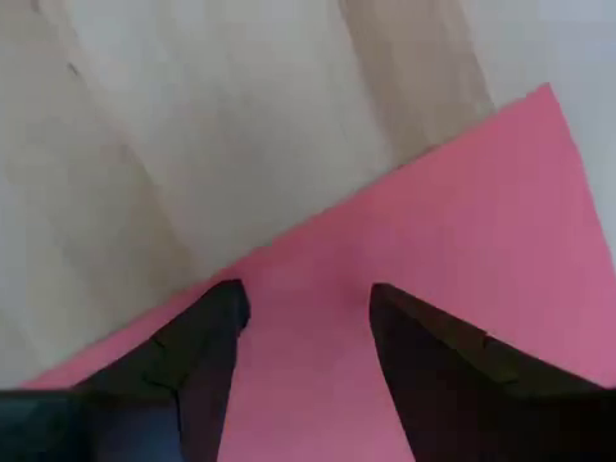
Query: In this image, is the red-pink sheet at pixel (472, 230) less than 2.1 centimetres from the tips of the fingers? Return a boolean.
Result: false
